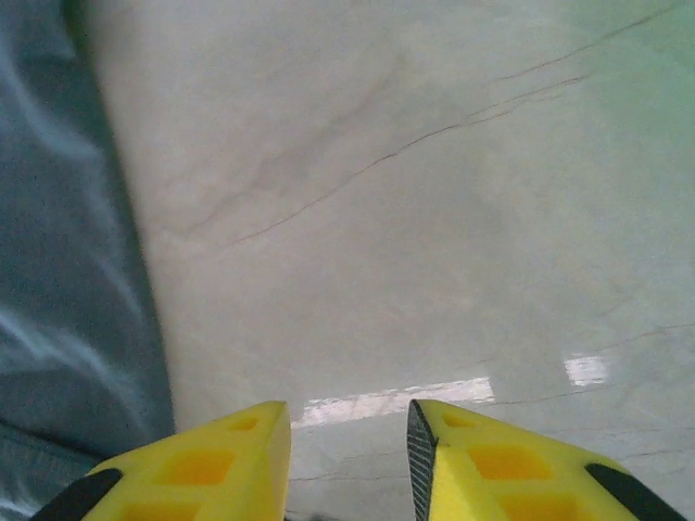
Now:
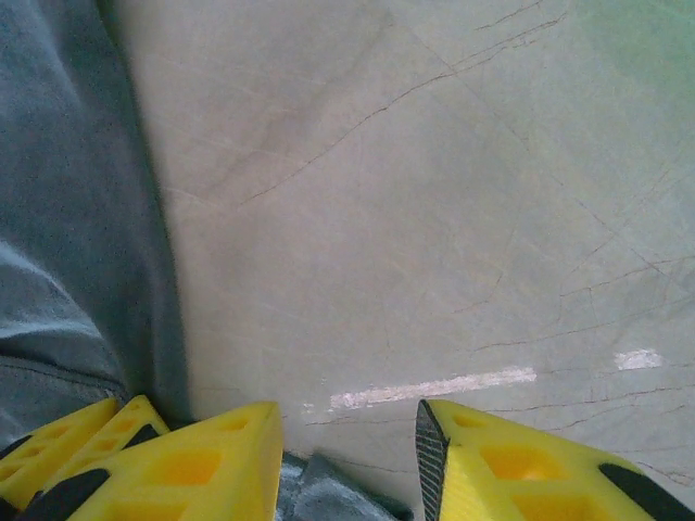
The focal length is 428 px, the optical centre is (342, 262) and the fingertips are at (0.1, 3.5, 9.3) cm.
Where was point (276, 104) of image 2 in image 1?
[271, 142]
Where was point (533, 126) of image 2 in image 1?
[551, 184]
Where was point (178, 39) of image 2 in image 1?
[161, 63]
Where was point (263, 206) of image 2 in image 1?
[252, 250]
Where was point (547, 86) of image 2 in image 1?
[569, 144]
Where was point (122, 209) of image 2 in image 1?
[91, 243]
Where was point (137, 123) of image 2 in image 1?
[111, 152]
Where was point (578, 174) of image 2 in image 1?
[594, 235]
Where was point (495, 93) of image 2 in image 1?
[513, 147]
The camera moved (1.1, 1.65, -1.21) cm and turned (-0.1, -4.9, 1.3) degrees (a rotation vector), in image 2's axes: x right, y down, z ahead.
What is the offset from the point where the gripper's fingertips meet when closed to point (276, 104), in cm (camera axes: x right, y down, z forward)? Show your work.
Match in image 1: (271, 142)
Lens distortion: small
Without the rotation = (271, 142) rotated by (0.1, 4.9, -1.3) degrees = (305, 144)
Shift in y = 144 - 104 = 40 px
Pixels from centre = 144 - 262 = -118 px
Depth = (focal length × move down - pixels from centre × move ahead) / shift = (428 × 1.65 - (-118) × (-1.21)) / 40 = (706.2 - 142.78) / 40 = 563.42 / 40 = 14.1 cm
Right of the camera = (x - centre x) × depth / focal length = (276 - 342) × 14.1 / 428 = -2.2 cm
Down from the camera = (y - centre y) × depth / focal length = (104 - 262) × 14.1 / 428 = -5.2 cm
Offset = (right, down, depth) - fingertips = (-2.2, -5.2, 14.1) - (0.1, 3.5, 9.3) = (-2.3, -8.7, 4.8) cm
If I closed now, would that point be between the fingertips? no
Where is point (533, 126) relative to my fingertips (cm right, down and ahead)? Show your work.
Match in image 1: (551, 184)
Lens distortion: small
Without the rotation = (551, 184) rotated by (0.1, 4.9, -1.3) degrees = (597, 174)
Shift in x = 597 - 533 = 64 px
Pixels from centre = 597 - 342 = 255 px
Depth = (focal length × move right - pixels from centre × move ahead) / shift = (428 × 1.1 - 255 × (-1.21)) / 64 = (470.8 - (-308.55)) / 64 = 779.35 / 64 = 12.2 cm
Right of the camera = (x - centre x) × depth / focal length = (533 - 342) × 12.2 / 428 = 5.4 cm
Down from the camera = (y - centre y) × depth / focal length = (126 - 262) × 12.2 / 428 = -3.9 cm
Offset = (right, down, depth) - fingertips = (5.4, -3.9, 12.2) - (0.1, 3.5, 9.3) = (5.3, -7.4, 2.9) cm
If I closed now, would that point be between the fingertips? no
